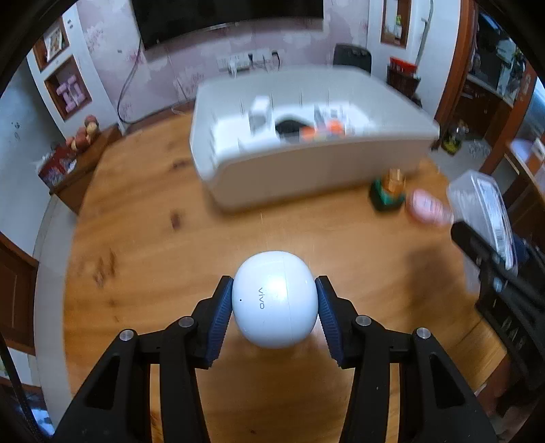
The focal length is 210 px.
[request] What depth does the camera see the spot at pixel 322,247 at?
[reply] ~20.1 centimeters.
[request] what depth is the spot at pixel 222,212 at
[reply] ~23.0 centimeters.
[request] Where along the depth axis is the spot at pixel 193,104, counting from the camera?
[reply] ~99.2 centimeters.
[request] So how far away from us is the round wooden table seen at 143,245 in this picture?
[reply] ~21.3 centimeters.
